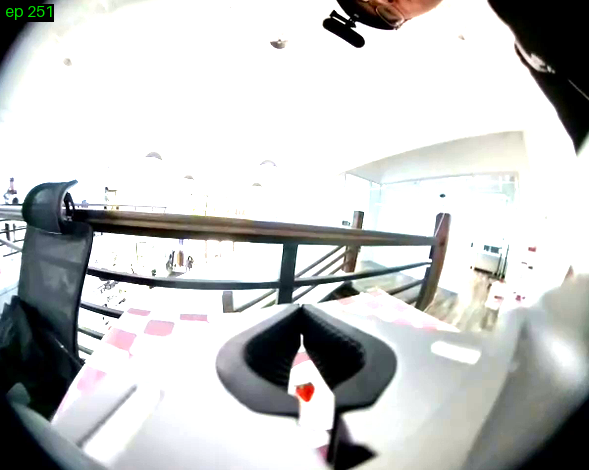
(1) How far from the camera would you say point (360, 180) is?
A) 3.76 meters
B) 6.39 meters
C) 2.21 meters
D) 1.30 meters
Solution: A
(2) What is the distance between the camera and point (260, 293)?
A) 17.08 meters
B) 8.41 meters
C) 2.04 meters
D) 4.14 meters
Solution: C
